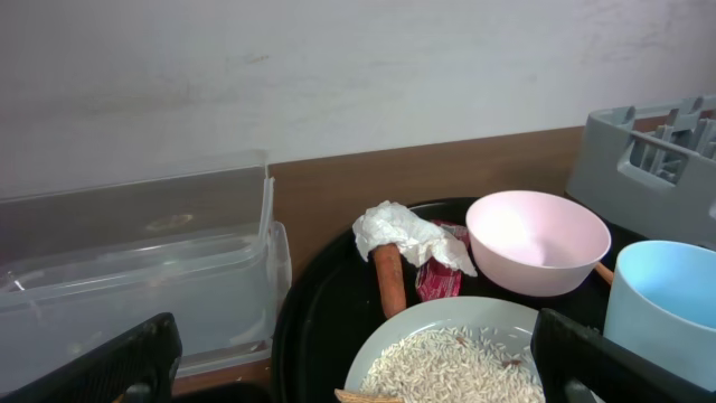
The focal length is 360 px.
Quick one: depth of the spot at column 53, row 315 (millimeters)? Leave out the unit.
230
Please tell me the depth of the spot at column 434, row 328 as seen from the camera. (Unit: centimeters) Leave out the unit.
28.6
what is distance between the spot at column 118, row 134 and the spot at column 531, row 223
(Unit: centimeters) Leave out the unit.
59.3
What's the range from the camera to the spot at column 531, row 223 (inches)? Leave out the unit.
14.7
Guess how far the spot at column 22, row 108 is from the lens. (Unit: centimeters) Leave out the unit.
51.7
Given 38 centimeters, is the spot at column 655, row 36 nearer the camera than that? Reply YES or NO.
NO
